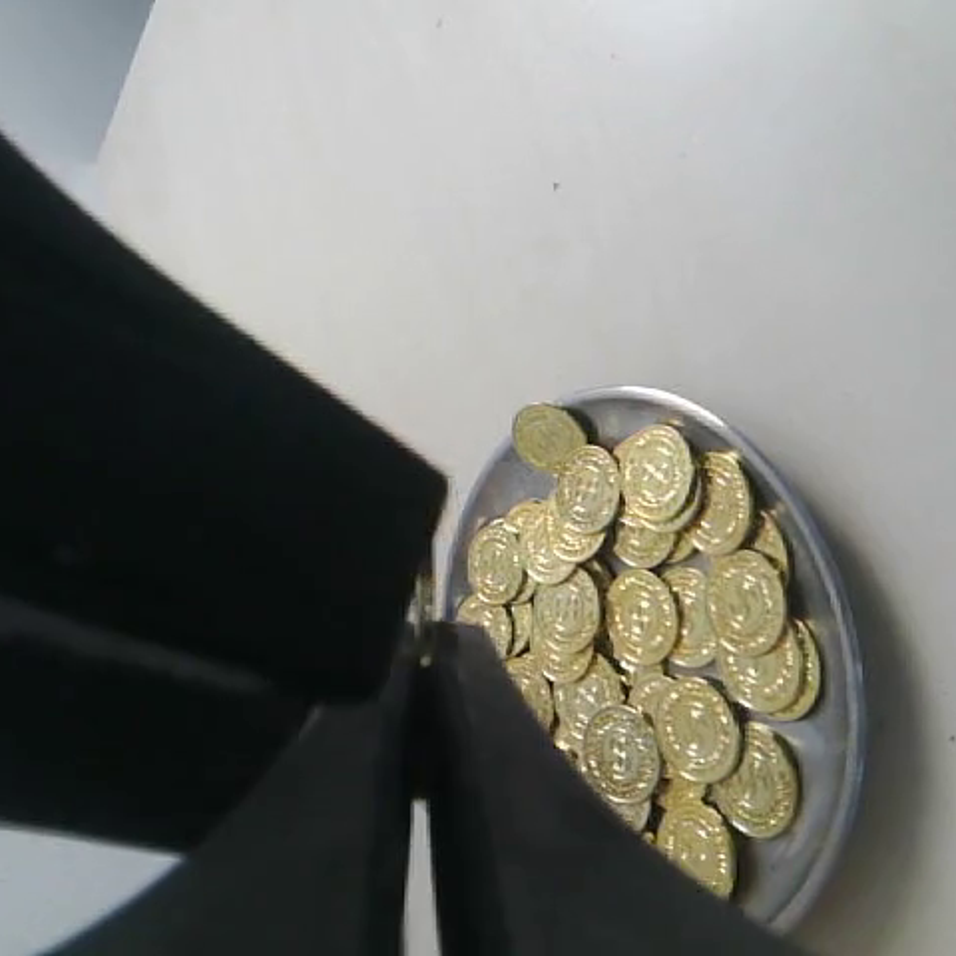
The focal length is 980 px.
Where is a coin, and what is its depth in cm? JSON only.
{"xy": [747, 588], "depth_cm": 32.3}
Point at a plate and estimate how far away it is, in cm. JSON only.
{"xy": [781, 877], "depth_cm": 30.4}
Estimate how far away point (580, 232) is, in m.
0.411
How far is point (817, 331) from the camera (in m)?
0.315
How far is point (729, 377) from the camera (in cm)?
34.2
